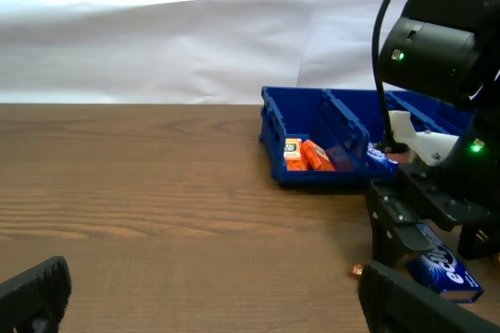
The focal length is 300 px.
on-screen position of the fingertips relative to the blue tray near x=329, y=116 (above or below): Below.
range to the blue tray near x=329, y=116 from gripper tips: 15.5in.
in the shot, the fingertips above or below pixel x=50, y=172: Below.
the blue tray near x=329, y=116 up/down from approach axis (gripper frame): Down 2.1in.
